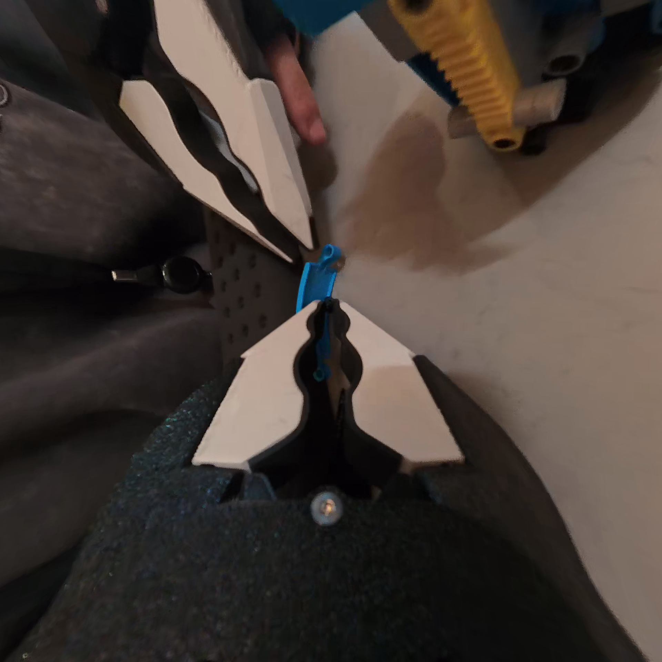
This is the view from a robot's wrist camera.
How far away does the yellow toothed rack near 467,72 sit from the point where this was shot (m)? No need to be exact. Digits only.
0.06
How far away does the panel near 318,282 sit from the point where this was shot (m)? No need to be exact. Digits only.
0.15
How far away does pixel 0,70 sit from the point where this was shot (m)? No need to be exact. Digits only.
0.18
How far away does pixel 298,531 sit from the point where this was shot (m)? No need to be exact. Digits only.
0.05
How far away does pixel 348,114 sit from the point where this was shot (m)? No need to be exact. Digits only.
0.15
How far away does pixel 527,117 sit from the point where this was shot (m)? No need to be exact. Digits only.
0.06
